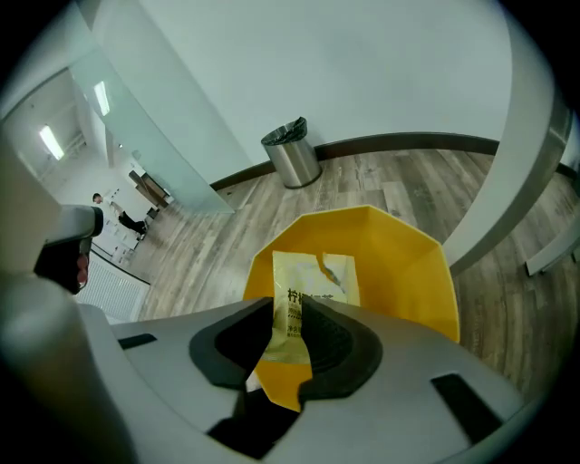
Of the surface at (389, 258) and the surface at (201, 170), which has the smaller depth?
A. the surface at (389, 258) B. the surface at (201, 170)
A
Checking: how far is the surface at (343, 244) from the surface at (220, 125)?
A. 59.3 centimeters B. 105.9 centimeters C. 18.6 centimeters D. 33.3 centimeters
B
Distance of the surface at (343, 244) from camera < 50 centimeters?
A. No B. Yes
B
